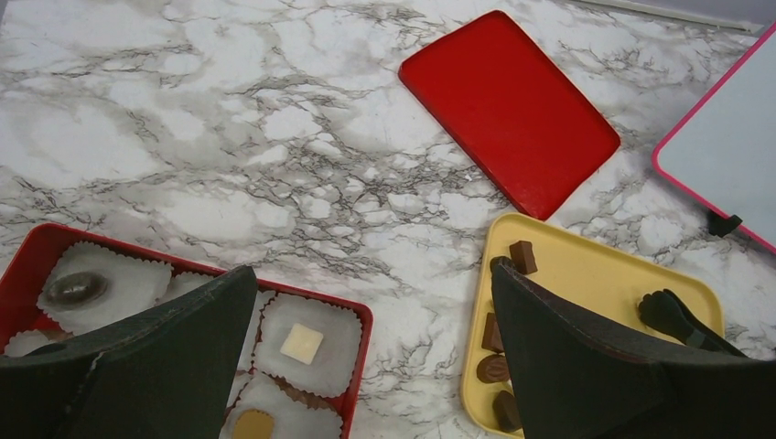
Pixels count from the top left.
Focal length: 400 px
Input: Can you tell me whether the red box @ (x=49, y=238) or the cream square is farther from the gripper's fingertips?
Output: the red box
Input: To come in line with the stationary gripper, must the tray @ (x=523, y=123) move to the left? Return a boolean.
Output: true
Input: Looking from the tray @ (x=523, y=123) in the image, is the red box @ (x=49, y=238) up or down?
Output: down
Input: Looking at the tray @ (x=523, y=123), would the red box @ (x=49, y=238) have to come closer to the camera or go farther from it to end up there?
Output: farther
